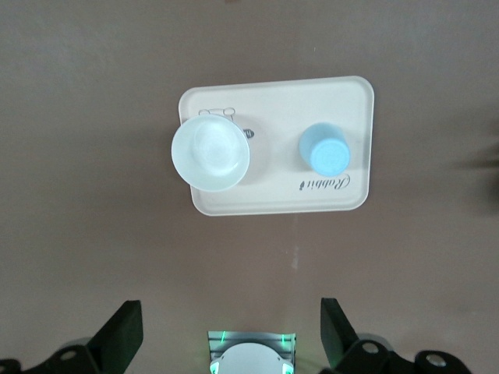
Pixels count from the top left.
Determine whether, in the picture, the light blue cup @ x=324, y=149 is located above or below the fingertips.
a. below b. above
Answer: b.
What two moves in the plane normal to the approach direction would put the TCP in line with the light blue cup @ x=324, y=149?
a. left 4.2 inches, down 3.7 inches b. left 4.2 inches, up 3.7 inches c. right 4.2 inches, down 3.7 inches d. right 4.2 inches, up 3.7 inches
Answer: d.
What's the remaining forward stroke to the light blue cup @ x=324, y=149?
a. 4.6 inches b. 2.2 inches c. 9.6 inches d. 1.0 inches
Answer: c.
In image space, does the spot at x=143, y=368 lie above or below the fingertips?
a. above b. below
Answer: b.
